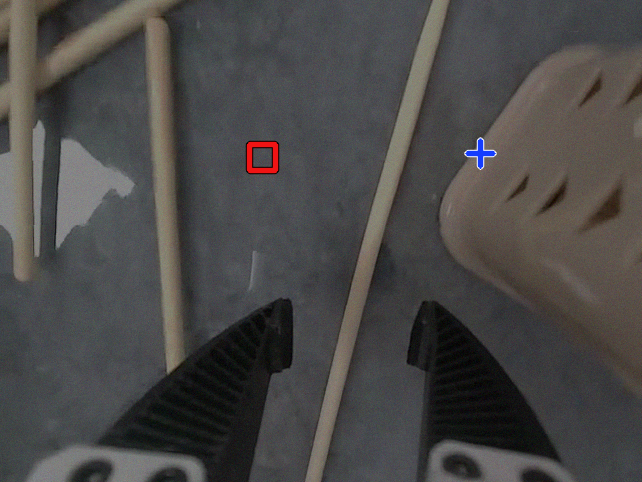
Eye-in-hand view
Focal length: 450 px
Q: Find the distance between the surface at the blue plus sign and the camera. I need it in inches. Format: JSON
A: {"answer_in": 5.3}
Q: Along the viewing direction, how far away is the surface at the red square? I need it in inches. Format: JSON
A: {"answer_in": 5.3}
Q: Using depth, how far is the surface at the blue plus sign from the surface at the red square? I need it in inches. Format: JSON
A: {"answer_in": 2.6}
